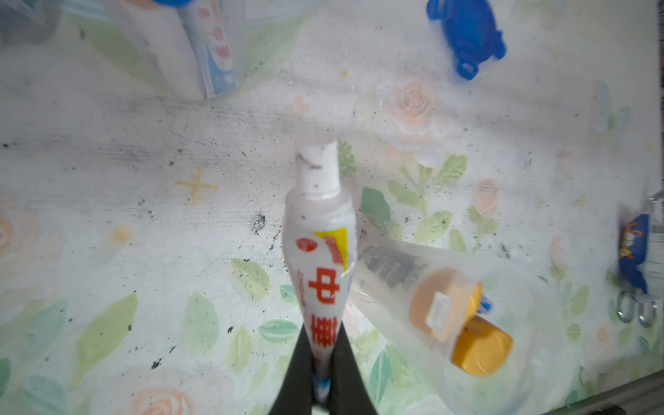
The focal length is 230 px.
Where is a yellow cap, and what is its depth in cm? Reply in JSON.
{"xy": [482, 348], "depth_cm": 13.1}
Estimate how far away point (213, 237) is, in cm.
20.0
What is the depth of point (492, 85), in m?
0.311
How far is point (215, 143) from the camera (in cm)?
20.3
